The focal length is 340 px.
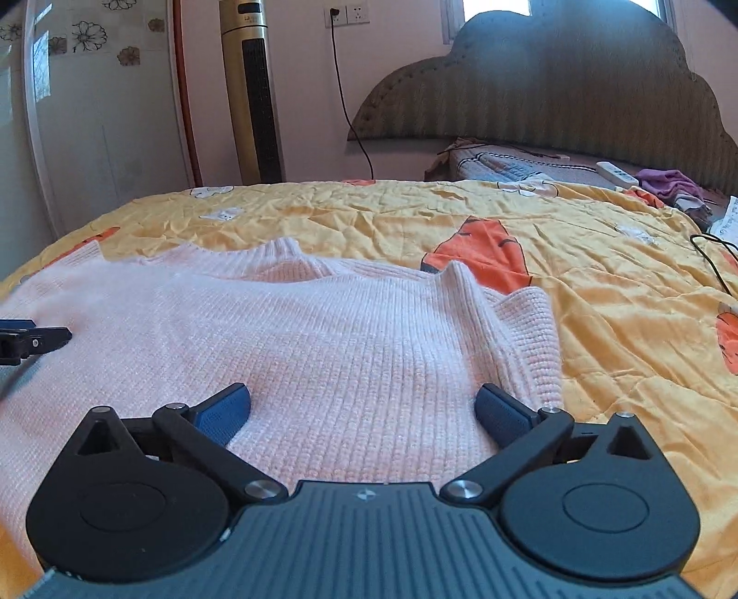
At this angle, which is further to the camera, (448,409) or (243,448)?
(448,409)

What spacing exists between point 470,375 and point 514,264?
162 mm

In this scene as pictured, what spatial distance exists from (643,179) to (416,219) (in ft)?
2.881

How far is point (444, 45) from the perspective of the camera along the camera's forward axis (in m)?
0.964

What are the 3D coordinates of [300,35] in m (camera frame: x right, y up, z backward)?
(-0.240, 1.043, -0.986)

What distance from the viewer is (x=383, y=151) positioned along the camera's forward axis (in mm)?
1203

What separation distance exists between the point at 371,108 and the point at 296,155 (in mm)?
352

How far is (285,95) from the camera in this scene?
1131 millimetres

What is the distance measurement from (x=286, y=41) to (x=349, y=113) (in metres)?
0.409

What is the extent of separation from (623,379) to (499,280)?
0.120 m

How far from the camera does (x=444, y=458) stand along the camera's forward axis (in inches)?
4.10

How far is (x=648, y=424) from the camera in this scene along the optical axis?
0.395ft

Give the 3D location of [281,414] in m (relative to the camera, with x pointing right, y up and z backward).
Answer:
(-0.032, -0.041, -0.126)

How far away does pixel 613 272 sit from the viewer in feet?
0.837

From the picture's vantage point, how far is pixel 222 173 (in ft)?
4.517

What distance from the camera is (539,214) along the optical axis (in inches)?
15.56

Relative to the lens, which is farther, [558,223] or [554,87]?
[554,87]

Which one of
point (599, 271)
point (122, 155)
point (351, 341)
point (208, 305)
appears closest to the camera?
point (351, 341)

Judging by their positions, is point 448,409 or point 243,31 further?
point 243,31

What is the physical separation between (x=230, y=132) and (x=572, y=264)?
1447 millimetres

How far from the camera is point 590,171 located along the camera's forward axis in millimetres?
798

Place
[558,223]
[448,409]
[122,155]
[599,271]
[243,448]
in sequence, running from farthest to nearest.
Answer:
1. [122,155]
2. [558,223]
3. [599,271]
4. [448,409]
5. [243,448]

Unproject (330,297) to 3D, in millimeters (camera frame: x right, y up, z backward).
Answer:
(-20, 7, -207)
